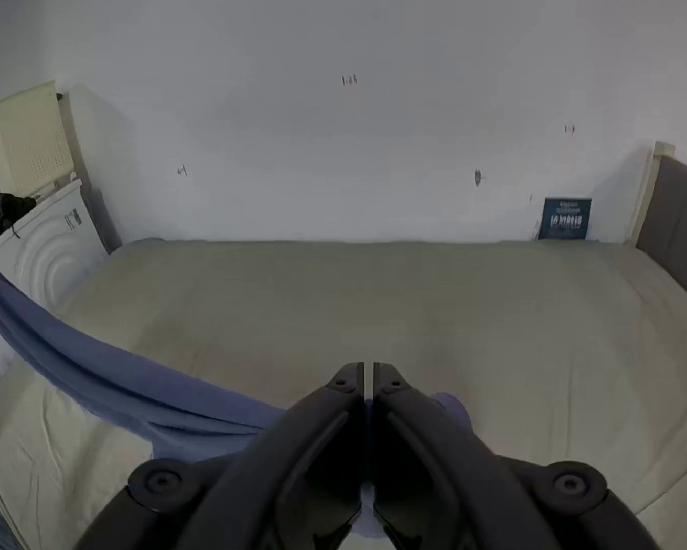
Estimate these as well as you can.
**What's the depth of the spot at (347, 210) in this frame?**
856 millimeters

**Tell me the distance from the viewpoint to the spot at (541, 339).**
466 millimeters

**What distance is the spot at (194, 271) from the camera at?**
849 millimeters

**Say the depth of the spot at (504, 381).**
424 millimeters

